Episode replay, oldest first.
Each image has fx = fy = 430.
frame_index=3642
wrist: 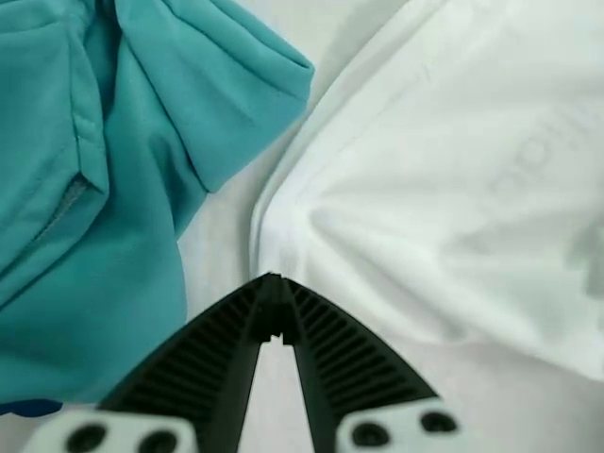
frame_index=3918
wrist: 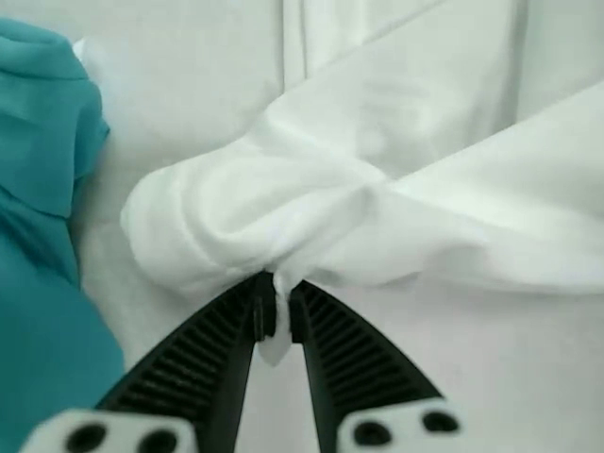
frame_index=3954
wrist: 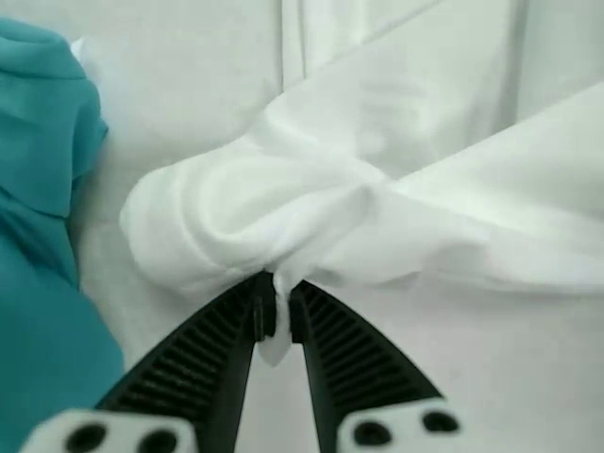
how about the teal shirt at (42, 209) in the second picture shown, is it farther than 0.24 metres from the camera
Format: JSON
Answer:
{"answer": false}
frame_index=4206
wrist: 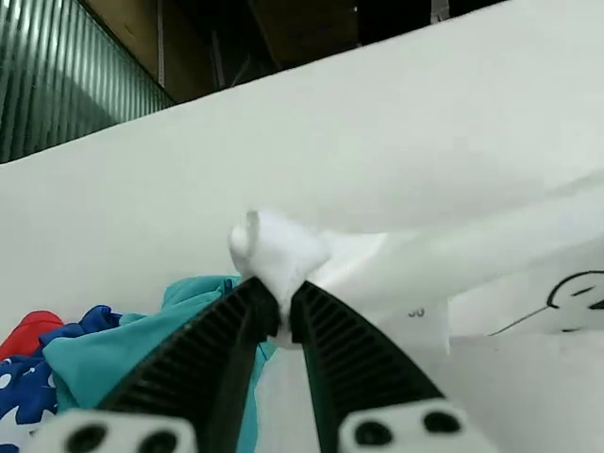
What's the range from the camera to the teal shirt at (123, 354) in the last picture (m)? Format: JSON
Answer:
{"answer_m": 0.346}
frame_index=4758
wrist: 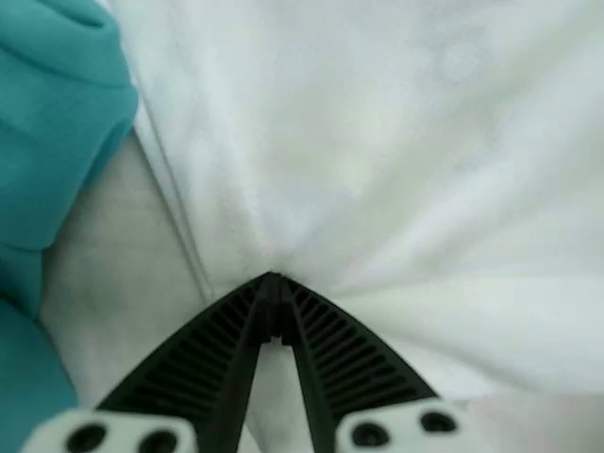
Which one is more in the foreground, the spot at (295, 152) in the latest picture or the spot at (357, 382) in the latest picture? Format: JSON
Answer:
{"answer": "spot at (357, 382) in the latest picture"}
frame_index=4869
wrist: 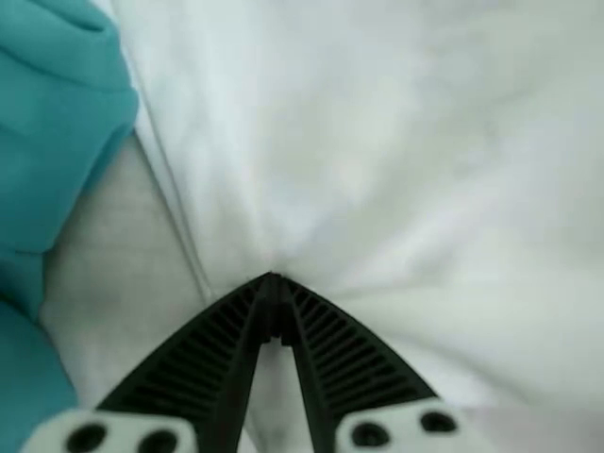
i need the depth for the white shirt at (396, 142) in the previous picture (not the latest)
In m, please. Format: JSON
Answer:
{"answer_m": 0.114}
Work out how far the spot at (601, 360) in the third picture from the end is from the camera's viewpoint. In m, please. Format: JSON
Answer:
{"answer_m": 0.312}
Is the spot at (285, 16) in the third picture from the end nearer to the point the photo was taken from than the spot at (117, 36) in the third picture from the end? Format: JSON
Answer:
{"answer": false}
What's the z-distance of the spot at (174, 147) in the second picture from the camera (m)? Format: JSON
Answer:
{"answer_m": 0.154}
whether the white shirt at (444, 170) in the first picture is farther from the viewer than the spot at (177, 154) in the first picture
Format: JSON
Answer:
{"answer": true}
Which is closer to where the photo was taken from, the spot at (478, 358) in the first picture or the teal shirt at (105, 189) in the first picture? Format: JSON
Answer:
{"answer": "teal shirt at (105, 189) in the first picture"}
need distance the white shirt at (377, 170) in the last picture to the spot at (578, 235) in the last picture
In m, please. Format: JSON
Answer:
{"answer_m": 0.058}
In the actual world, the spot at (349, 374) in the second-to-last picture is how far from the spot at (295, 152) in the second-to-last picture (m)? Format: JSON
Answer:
{"answer_m": 0.059}
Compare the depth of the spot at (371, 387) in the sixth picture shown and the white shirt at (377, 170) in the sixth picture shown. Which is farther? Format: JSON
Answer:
{"answer": "white shirt at (377, 170) in the sixth picture shown"}
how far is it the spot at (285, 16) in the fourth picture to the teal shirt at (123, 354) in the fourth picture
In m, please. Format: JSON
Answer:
{"answer_m": 1.148}
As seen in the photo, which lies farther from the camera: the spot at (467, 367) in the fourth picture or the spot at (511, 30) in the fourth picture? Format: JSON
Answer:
{"answer": "spot at (511, 30) in the fourth picture"}
